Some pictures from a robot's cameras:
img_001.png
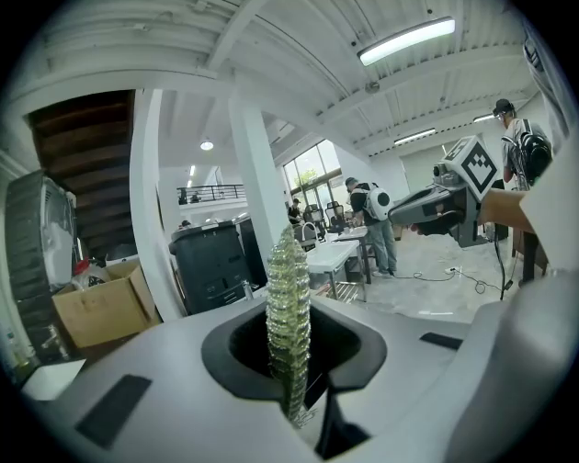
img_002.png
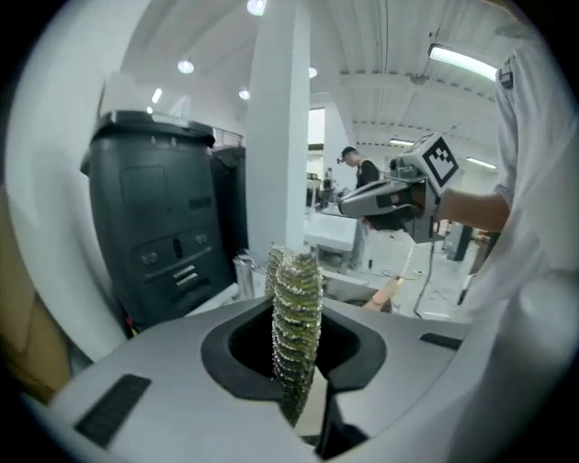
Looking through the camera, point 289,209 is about 24.4 inches away.
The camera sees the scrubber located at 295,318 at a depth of 2.8 inches.
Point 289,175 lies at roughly 22.3 inches from the camera.
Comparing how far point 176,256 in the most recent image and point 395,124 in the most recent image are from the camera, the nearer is point 176,256 in the most recent image.
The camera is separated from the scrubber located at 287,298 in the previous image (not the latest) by 2.9 inches.
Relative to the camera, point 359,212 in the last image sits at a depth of 7.6 inches.
